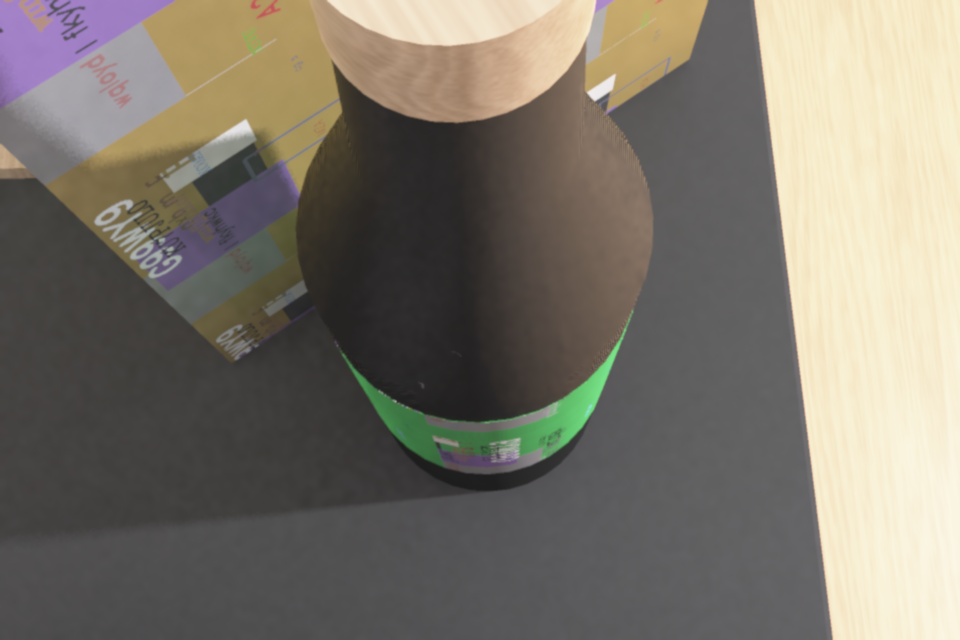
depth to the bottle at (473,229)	15.6 cm
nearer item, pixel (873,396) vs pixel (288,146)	pixel (288,146)
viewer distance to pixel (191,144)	22.0 cm
